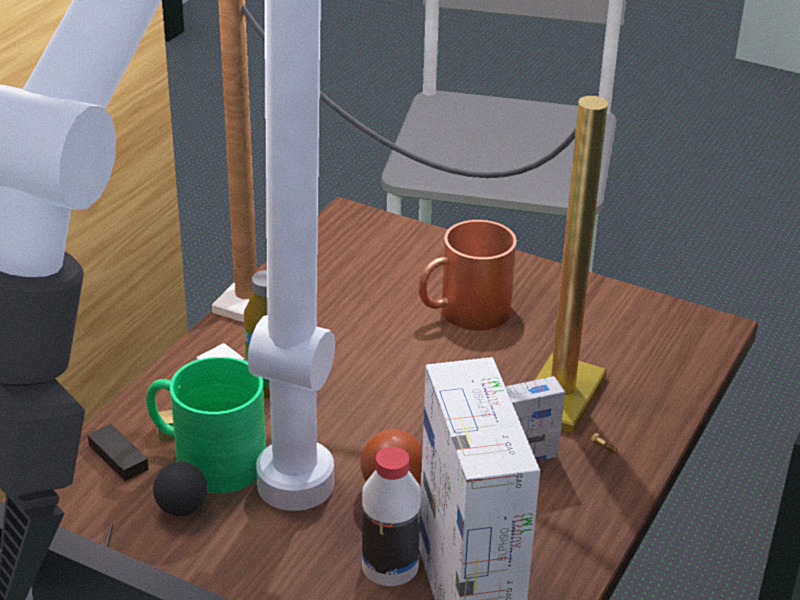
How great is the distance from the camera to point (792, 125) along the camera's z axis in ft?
13.349

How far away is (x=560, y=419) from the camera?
149.6cm

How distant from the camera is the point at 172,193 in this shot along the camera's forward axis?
2.093m

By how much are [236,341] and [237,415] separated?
0.267m

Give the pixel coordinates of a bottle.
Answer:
[391,520]

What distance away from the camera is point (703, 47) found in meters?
4.468

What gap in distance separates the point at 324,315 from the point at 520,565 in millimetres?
565

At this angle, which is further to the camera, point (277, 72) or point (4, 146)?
point (277, 72)

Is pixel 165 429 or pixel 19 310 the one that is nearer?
pixel 19 310

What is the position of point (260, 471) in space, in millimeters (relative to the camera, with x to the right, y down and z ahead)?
(-138, 170, 1450)

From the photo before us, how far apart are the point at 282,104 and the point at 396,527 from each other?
397 mm

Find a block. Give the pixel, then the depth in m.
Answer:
(118, 452), 1.496 m

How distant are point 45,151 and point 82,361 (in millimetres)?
1264

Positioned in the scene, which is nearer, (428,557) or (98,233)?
(428,557)

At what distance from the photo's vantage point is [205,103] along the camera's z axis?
4107mm

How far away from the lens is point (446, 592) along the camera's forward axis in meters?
1.297

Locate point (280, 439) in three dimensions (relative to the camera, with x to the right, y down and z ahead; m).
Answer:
(-0.116, 0.136, 1.420)

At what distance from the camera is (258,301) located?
1535 mm

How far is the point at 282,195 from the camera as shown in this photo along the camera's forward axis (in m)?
1.269
